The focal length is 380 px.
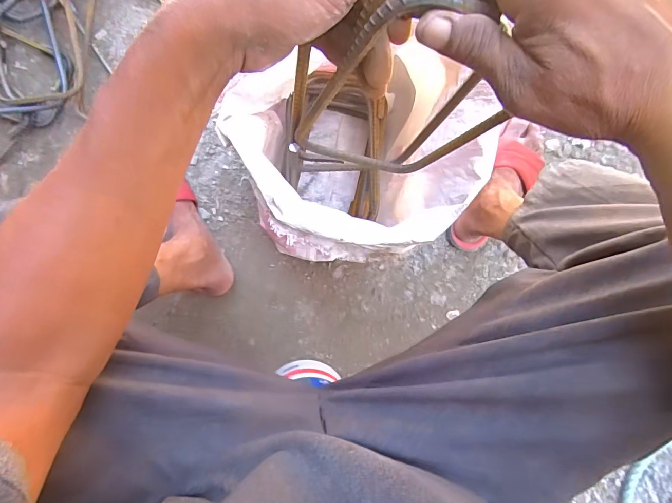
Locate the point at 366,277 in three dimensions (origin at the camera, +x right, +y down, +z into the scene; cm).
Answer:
(6.0, 5.2, 74.0)

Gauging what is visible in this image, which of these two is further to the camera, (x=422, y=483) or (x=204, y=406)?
(x=204, y=406)

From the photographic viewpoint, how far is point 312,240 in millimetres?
466

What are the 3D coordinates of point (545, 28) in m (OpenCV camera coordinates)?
(0.093, -0.099, 0.169)

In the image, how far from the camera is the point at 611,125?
0.18 meters

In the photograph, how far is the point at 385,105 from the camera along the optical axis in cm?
62.5

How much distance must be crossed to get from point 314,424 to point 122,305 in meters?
0.20

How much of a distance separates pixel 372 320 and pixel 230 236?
316mm

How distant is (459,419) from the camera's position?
336 millimetres

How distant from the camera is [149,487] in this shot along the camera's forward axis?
320 millimetres

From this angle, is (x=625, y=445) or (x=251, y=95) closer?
(x=625, y=445)

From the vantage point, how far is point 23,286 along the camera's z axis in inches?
7.78

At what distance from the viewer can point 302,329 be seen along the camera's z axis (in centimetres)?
73.2

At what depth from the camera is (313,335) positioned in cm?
73.6

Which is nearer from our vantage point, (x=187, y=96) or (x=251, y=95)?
(x=187, y=96)

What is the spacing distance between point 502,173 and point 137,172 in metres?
0.62

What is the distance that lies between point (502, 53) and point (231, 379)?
33.2 cm

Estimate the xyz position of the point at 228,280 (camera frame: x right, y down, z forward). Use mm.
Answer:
(-186, 50, 660)

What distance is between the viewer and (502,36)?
18.6 centimetres

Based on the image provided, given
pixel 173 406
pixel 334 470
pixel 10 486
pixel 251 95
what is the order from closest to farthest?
pixel 10 486 < pixel 334 470 < pixel 173 406 < pixel 251 95

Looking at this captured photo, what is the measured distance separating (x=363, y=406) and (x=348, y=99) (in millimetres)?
508

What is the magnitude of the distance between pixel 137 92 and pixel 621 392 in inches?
15.04

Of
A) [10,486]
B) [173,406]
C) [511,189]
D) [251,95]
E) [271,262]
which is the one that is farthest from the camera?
[271,262]
